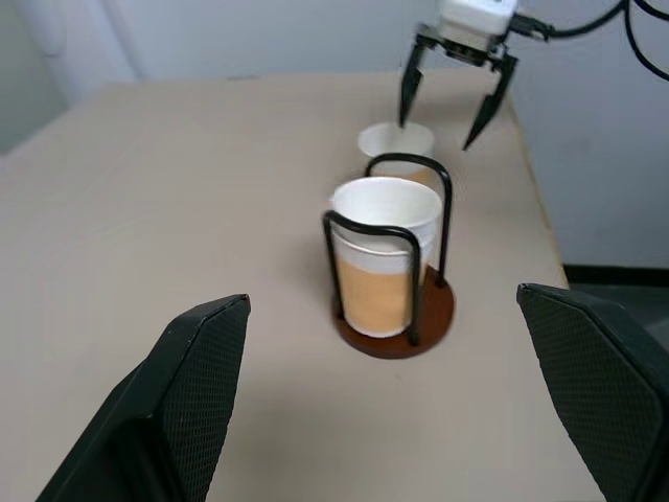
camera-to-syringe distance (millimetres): Not visible.
